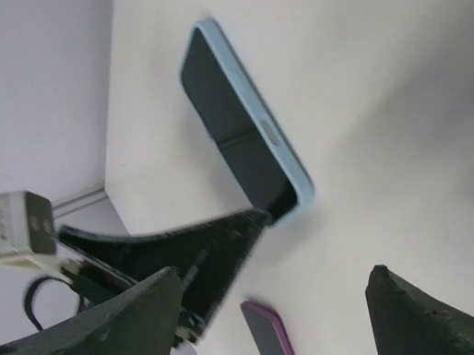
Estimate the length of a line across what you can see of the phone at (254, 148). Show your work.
True size ~ 15.0 cm
Endpoints: (190, 41), (293, 213)
Size in the image = sqrt((293 - 190)**2 + (213 - 41)**2) = 200 px
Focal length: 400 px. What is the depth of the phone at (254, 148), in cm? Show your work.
Depth = focal length * true size / size in the image = 400 * 15.0 / 200 = 30.0 cm
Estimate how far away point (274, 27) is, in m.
0.233
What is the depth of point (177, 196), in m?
0.492
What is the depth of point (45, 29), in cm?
43.9
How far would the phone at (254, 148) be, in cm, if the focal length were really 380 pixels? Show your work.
Depth = focal length * true size / size in the image = 380 * 15.0 / 200 = 28.5 cm
